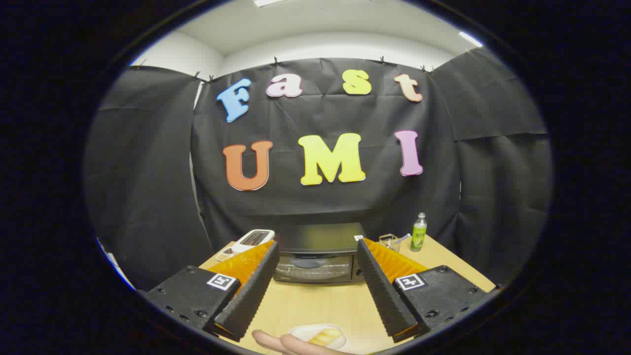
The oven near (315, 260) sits 0.404 m from the camera.
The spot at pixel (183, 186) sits 0.718 m from the camera.
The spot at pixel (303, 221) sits 0.825 m from the camera.
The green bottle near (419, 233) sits 0.556 m from the camera.
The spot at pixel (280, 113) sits 0.877 m from the camera.
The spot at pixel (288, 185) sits 0.846 m from the camera.
